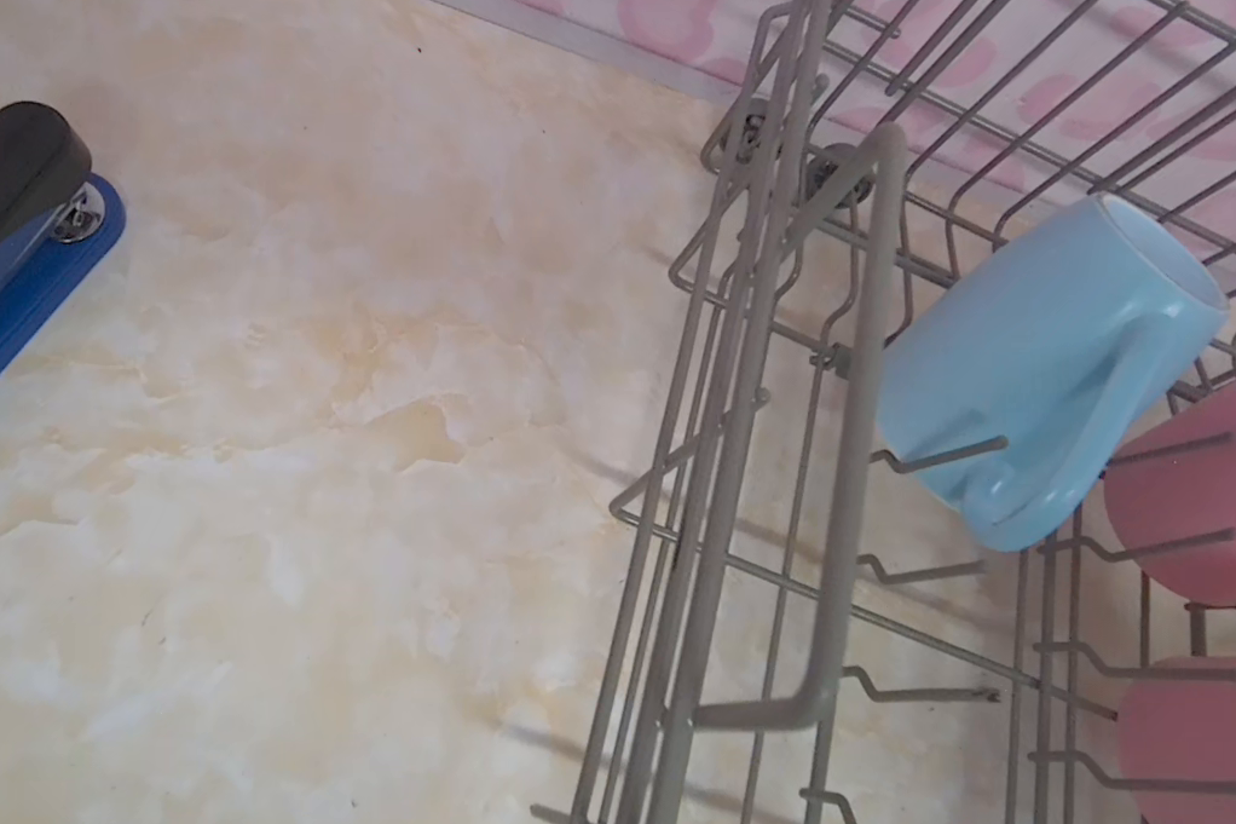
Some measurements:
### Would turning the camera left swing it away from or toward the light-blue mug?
away from

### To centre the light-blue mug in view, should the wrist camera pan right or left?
right

